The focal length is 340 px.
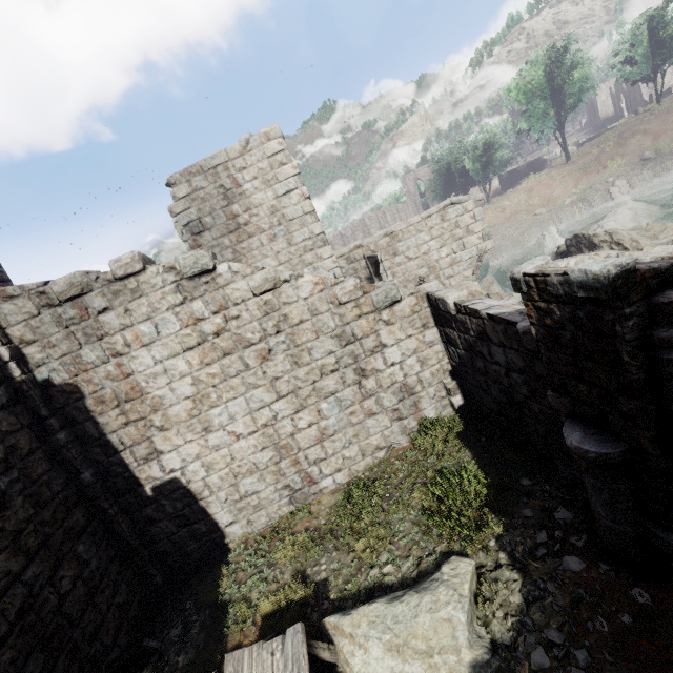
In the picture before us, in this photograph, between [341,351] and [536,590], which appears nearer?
[536,590]

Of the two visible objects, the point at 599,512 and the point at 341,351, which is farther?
the point at 341,351

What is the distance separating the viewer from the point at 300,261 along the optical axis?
12.1m

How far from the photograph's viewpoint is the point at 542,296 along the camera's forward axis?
3.91m

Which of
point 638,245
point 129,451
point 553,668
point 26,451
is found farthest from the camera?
point 638,245

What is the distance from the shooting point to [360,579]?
19.0ft

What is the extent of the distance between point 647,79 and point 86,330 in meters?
58.5

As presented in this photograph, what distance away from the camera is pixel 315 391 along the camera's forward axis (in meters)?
8.02

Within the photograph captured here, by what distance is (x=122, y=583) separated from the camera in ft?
23.5

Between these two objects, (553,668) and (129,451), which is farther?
(129,451)

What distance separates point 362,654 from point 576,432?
4.04 meters

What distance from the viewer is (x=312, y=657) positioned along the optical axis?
4.46m

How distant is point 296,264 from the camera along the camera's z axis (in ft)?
39.7

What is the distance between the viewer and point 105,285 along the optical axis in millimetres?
6953

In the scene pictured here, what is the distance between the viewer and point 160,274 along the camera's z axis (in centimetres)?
708

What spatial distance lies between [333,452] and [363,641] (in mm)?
3998

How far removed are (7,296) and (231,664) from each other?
7669mm

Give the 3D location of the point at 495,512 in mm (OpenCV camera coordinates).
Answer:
(2722, 3010, 5750)

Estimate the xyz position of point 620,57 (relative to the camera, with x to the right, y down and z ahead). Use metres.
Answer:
(30.70, -30.13, 36.31)

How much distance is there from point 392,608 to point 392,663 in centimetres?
55

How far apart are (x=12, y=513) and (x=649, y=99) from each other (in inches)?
2882

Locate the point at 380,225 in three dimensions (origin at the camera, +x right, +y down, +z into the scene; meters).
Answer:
(4.97, -12.64, 38.34)

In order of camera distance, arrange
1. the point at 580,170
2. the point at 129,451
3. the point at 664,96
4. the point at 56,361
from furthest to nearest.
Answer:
the point at 664,96 → the point at 580,170 → the point at 129,451 → the point at 56,361
